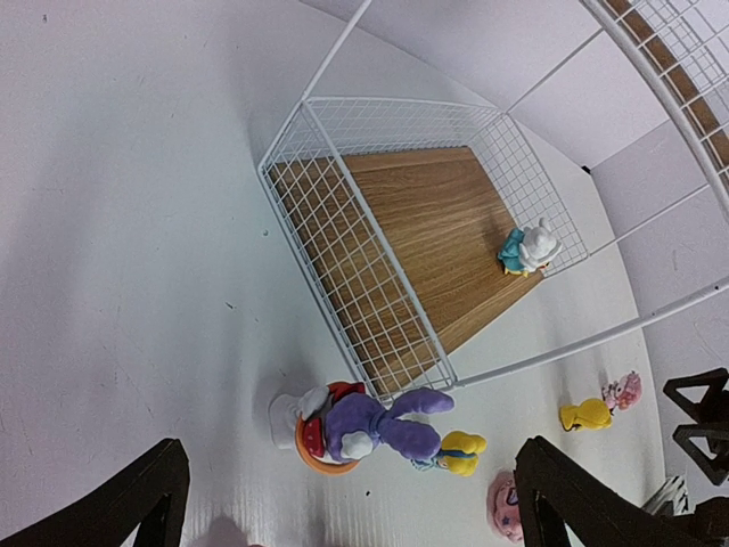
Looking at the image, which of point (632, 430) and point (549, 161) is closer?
point (632, 430)

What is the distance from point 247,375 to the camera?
226 mm

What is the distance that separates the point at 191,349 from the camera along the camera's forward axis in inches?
8.44

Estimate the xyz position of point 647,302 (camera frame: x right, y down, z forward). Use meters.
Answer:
(0.626, 0.076, 0.659)

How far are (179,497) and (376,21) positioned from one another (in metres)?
0.570

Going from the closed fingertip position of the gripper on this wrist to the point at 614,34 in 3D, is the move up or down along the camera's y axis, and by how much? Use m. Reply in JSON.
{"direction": "up", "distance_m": 0.135}

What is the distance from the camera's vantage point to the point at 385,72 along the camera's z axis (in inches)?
18.02

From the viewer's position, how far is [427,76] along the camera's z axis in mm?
517

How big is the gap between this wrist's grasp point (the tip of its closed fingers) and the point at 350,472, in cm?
16.3

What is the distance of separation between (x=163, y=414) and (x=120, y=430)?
0.027 m

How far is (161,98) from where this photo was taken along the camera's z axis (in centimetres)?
26.9

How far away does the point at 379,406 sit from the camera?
7.13 inches

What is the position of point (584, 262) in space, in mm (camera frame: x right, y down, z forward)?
(383, -7, 563)

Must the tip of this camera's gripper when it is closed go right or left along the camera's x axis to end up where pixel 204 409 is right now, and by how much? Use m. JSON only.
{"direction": "left", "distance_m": 0.086}

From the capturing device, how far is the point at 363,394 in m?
0.188

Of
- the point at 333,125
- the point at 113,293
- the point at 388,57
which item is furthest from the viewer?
the point at 388,57

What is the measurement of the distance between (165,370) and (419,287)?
20.3cm

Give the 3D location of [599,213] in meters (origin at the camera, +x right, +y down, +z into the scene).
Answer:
(0.537, -0.116, 0.724)

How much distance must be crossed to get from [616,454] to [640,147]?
703mm

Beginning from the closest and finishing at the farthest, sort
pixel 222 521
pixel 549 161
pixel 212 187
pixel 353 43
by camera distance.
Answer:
pixel 222 521
pixel 212 187
pixel 353 43
pixel 549 161

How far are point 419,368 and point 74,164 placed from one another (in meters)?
0.290

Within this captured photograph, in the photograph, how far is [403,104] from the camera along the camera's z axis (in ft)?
1.447

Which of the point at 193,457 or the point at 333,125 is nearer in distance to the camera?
the point at 193,457

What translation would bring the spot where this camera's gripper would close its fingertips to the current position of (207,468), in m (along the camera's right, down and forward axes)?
(-0.082, 0.062, 0.096)

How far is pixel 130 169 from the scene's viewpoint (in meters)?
0.235

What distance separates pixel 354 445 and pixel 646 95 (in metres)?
0.878

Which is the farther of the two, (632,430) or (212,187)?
(632,430)
